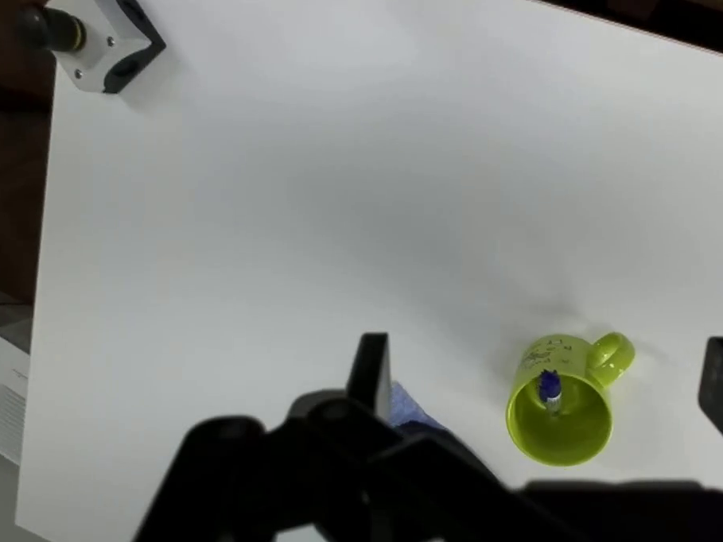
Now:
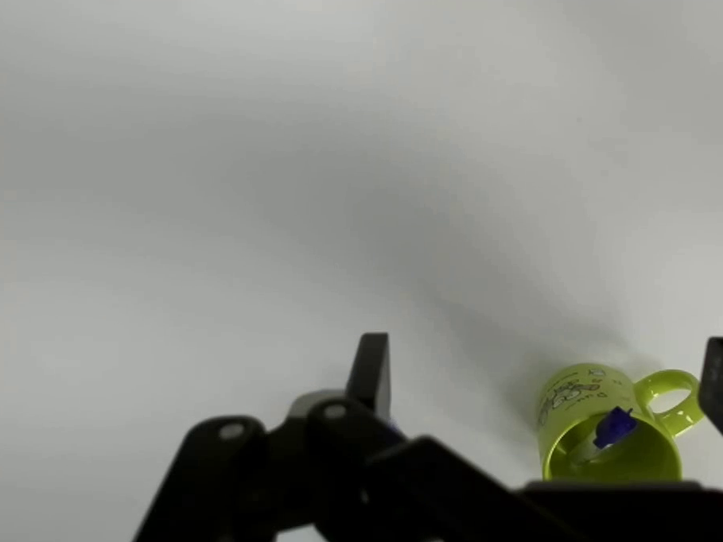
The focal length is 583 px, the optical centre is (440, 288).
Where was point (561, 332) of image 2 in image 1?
[527, 312]
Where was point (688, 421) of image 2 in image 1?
[617, 371]
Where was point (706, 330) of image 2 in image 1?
[644, 296]
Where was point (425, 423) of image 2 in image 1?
[434, 395]
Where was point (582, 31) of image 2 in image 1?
[501, 72]
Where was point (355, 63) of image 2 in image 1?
[335, 127]
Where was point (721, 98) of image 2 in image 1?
[622, 106]
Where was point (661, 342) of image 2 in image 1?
[609, 311]
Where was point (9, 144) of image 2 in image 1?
[109, 224]
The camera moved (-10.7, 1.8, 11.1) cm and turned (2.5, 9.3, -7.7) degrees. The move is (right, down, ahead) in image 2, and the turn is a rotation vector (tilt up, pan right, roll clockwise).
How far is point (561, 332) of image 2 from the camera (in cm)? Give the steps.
Match in image 1: (527, 312)
Lens distortion: small
Corrected for the turn = (527, 312) rotated by (-2.5, -9.3, 7.7) degrees = (426, 342)
Parallax in x = 426 - 561 = -135 px
Pixels from centre = 426 - 440 = -14 px
Depth = (focal length * move right - pixels from centre * move ahead) / parallax = (583 * (-10.7) - (-14) * 11.1) / (-135) = (-6238.1 - (-155.4)) / (-135) = -6082.7 / (-135) = 45.1 cm
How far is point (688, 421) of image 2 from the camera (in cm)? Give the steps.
Match in image 1: (617, 371)
Lens distortion: small
Corrected for the turn = (617, 371) rotated by (-2.5, -9.3, 7.7) degrees = (505, 410)
Parallax in x = 505 - 688 = -183 px
Pixels from centre = 505 - 440 = 65 px
Depth = (focal length * move right - pixels from centre * move ahead) / parallax = (583 * (-10.7) - 65 * 11.1) / (-183) = (-6238.1 - 721.5) / (-183) = -6959.6 / (-183) = 38.0 cm
